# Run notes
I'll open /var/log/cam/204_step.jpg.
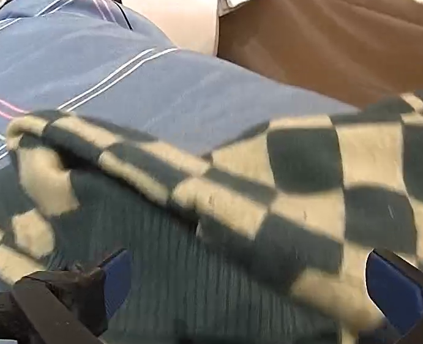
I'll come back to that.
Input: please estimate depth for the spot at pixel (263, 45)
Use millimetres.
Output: 1192 mm
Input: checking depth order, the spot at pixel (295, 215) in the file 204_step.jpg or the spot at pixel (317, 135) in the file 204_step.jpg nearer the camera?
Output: the spot at pixel (295, 215) in the file 204_step.jpg
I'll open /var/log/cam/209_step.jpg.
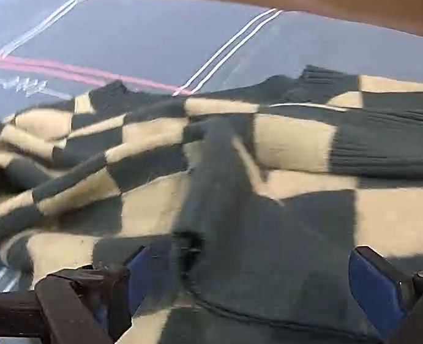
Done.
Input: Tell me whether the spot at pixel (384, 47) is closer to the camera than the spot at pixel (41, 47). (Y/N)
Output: Y
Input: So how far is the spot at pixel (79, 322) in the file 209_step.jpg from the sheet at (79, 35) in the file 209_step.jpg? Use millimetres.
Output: 518 mm
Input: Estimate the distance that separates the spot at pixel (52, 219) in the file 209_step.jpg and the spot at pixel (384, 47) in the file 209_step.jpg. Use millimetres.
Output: 337 mm
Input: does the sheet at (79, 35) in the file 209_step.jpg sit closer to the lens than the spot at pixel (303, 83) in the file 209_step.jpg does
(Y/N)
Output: N
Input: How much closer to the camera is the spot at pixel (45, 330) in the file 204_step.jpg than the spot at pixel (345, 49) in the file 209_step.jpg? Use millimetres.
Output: 339 mm
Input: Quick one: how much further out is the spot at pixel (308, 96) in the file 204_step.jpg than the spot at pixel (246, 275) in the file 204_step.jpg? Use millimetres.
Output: 240 mm
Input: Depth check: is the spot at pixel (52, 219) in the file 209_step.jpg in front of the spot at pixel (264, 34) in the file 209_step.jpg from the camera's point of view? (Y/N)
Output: Y
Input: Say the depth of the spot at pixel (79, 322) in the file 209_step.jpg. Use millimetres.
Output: 76 mm
